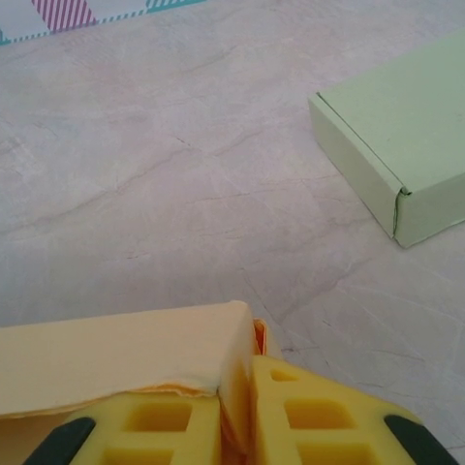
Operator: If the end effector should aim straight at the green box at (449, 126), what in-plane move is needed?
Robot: 0.113 m right; 0.035 m up
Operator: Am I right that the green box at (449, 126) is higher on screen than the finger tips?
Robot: yes
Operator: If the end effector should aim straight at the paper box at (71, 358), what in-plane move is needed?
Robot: 0.042 m left; 0.002 m up
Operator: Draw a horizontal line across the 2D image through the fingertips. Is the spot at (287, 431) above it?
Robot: no
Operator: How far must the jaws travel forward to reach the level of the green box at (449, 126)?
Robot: 0.136 m
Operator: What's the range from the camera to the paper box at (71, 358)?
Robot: 0.096 m
